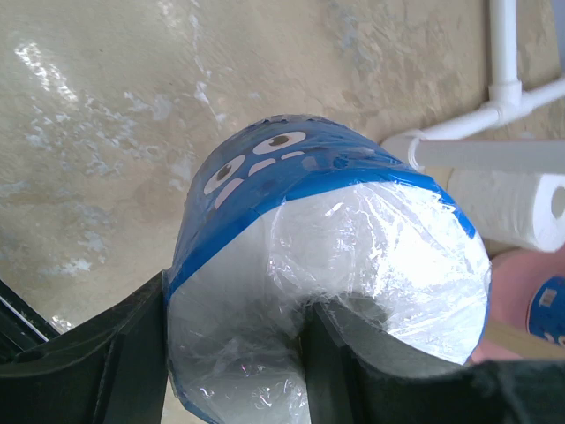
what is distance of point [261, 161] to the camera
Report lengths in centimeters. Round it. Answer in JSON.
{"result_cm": 13}

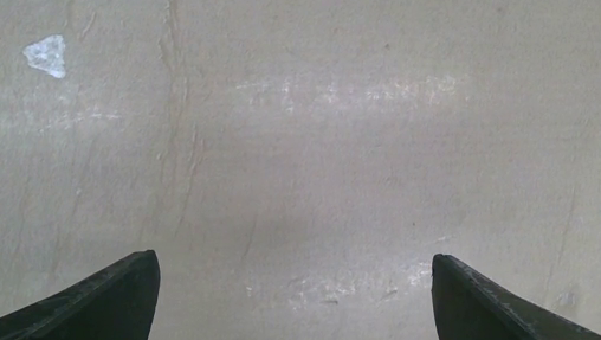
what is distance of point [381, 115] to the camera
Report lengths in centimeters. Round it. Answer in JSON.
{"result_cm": 24}

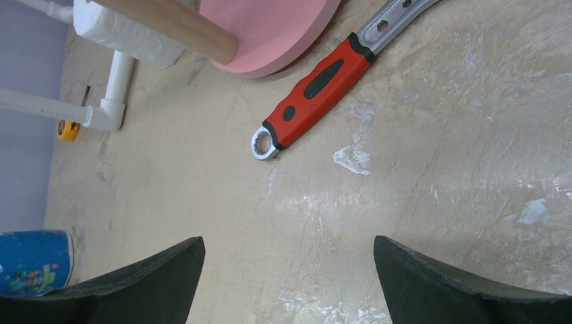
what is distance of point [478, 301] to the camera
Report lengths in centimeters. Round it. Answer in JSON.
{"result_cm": 6}

